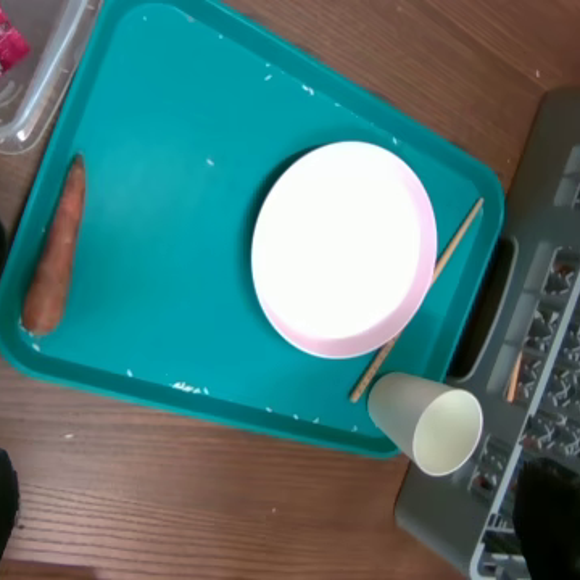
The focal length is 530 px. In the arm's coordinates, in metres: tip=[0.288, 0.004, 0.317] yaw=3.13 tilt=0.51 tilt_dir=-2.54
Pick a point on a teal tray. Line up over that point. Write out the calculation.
Teal tray: at (203, 102)
Going straight down, the gripper lands at: (84, 267)
Offset right in the image ≈ 0.093 m
Offset up in the image ≈ 0.123 m
Image right, in the arm's axes = (cos(yaw), sin(yaw)) = (cos(3.13), sin(3.13)) = (-1.000, 0.012)
Image up, in the arm's axes = (-sin(yaw), cos(yaw)) = (-0.012, -1.000)
Move = offset right × image right + offset up × image up = 0.093 × (-1.000, 0.012) + 0.123 × (-0.012, -1.000) = (-0.094, -0.122) m
Target = tip + move = (0.288, 0.004) + (-0.094, -0.122) = (0.194, -0.118) m
Distance to move = √((-0.094)² + (-0.122)²) = 0.154 m
Already lined up (within 0.02 m)? 0.154 ≥ 0.02, so no
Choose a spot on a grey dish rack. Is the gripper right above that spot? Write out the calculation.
Grey dish rack: at (561, 324)
Going straight down, the gripper lands at: (84, 267)
Offset right in the image ≈ 0.386 m
Offset up in the image ≈ -0.055 m
Image right, in the arm's axes = (cos(yaw), sin(yaw)) = (cos(3.13), sin(3.13)) = (-1.000, 0.012)
Image up, in the arm's axes = (-sin(yaw), cos(yaw)) = (-0.012, -1.000)
Move = offset right × image right + offset up × image up = 0.386 × (-1.000, 0.012) + (-0.055) × (-0.012, -1.000) = (-0.385, 0.060) m
Target = tip + move = (0.288, 0.004) + (-0.385, 0.060) = (-0.097, 0.064) m
Distance to move = √((-0.385)² + 0.060²) = 0.390 m
Lined up (within 0.02 m)? 0.390 ≥ 0.02, so no
